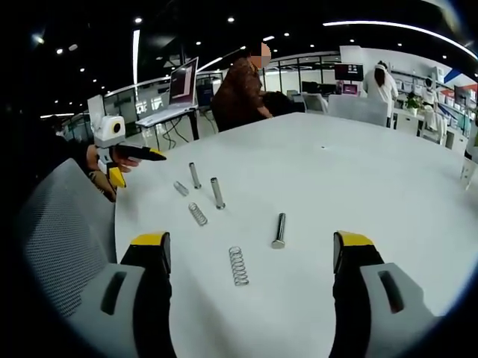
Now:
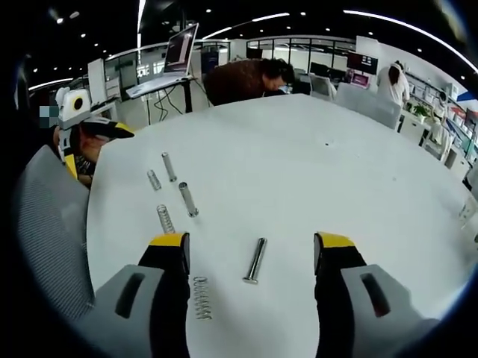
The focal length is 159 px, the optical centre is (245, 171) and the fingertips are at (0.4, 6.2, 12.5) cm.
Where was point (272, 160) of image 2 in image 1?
[280, 165]
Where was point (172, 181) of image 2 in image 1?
[196, 188]
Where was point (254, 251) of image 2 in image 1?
[277, 222]
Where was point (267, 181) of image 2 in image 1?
[278, 179]
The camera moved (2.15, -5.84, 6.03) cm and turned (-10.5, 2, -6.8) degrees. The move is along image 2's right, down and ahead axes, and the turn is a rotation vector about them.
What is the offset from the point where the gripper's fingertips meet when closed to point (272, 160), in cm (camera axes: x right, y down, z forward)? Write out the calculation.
In image 1: (280, 165)
Lens distortion: small
With the camera's turn undone = (280, 165) rotated by (10.5, -2, 6.8) degrees = (277, 139)
Shift in y = 139 − 160 = -21 px
Pixels from centre = 139 − 171 = -32 px
Depth = (focal length × move down − pixels from centre × move ahead) / shift = (159 × (-5.84) − (-32) × 6.03) / (-21) = (-928.56 − (-192.96)) / (-21) = -735.6 / (-21) = 35.0 cm
Right of the camera = (x − centre x) × depth / focal length = (272 − 245) × 35.0 / 159 = 5.9 cm
Down from the camera = (y − centre y) × depth / focal length = (160 − 171) × 35.0 / 159 = -2.4 cm
Offset = (right, down, depth) − fingertips = (5.9, -2.4, 35.0) − (0.4, 6.2, 12.5) = (5.5, -8.6, 22.5) cm
Is that point where the fingertips would close? no
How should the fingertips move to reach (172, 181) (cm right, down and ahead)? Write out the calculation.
In image 1: (196, 188)
Lens distortion: small
With the camera's turn undone = (196, 188) rotated by (10.5, -2, 6.8) degrees = (190, 153)
Shift in y = 153 − 181 = -28 px
Pixels from centre = 153 − 171 = -18 px
Depth = (focal length × move down − pixels from centre × move ahead) / shift = (159 × (-5.84) − (-18) × 6.03) / (-28) = (-928.56 − (-108.54)) / (-28) = -820.02 / (-28) = 29.3 cm
Right of the camera ≈ -14.6 cm
Down from the camera ≈ 2.0 cm
Offset = (right, down, depth) − fingertips = (-14.6, 2.0, 29.3) − (0.4, 6.2, 12.5) = (-15.0, -4.2, 16.8) cm
Is that point where the fingertips would close? no
